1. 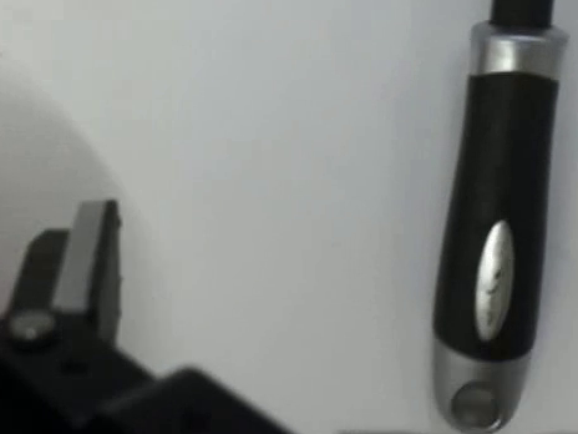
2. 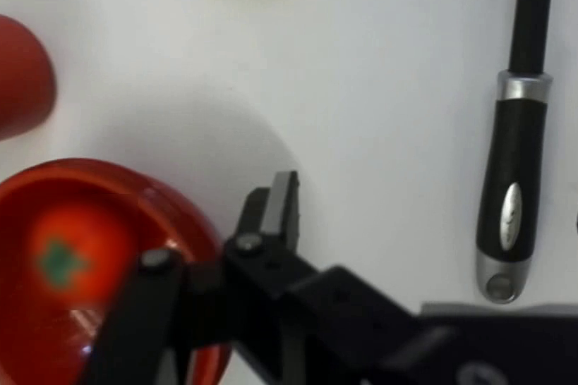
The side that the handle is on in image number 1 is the right.
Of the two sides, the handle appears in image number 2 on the right.
